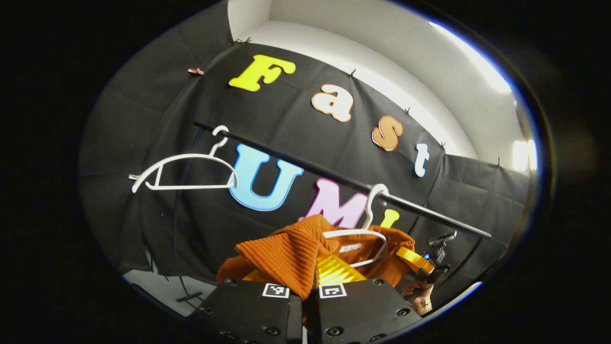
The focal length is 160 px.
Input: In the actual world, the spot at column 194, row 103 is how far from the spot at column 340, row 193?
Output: 38.1 in
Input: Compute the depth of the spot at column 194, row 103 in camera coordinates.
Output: 23.1 in
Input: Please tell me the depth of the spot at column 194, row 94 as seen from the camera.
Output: 22.7 in
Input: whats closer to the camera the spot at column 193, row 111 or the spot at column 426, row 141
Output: the spot at column 193, row 111
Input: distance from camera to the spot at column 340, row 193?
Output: 29.0 in
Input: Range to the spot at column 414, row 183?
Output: 29.8 in
